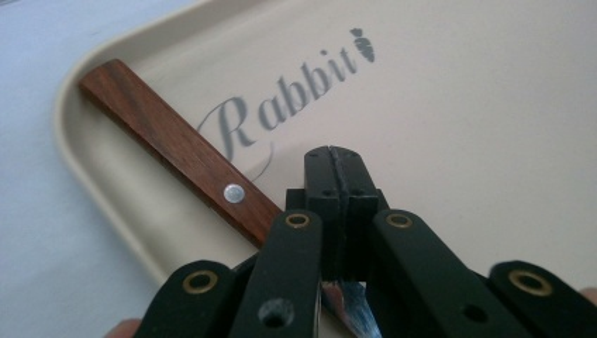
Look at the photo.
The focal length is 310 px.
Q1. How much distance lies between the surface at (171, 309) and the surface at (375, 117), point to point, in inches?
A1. 4.2

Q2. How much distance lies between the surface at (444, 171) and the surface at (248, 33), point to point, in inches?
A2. 4.0

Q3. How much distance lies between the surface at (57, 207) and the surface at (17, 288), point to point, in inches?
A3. 0.9

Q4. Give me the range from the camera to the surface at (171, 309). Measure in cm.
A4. 5.3

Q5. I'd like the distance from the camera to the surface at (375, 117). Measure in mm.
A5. 131

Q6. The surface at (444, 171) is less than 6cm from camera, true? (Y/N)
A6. N

